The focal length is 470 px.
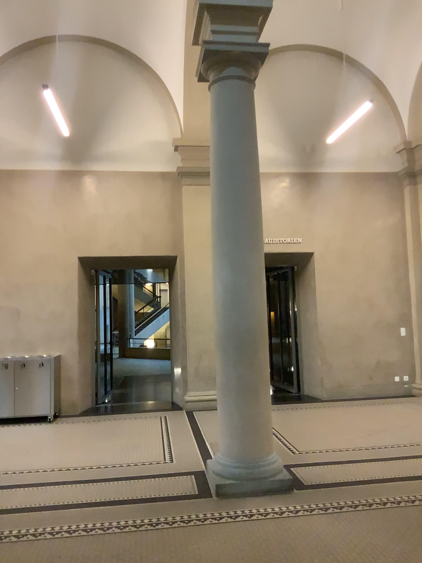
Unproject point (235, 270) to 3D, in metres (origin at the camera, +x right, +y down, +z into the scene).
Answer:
(0.24, -0.05, 4.45)

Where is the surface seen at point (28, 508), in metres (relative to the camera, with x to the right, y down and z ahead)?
(-1.48, 1.90, 3.81)

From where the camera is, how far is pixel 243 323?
4375 millimetres

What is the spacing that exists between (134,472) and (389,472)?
2.46 meters

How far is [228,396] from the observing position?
442cm

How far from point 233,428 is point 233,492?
543 millimetres

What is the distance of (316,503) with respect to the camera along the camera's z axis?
12.5ft

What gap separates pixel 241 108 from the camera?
4.64 meters

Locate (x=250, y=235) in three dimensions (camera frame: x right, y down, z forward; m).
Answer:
(0.39, -0.38, 4.47)

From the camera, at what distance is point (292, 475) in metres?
4.48

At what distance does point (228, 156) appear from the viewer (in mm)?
4566

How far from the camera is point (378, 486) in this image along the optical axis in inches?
164

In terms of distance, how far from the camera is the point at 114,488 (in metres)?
4.24

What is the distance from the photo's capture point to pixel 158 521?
3609 millimetres
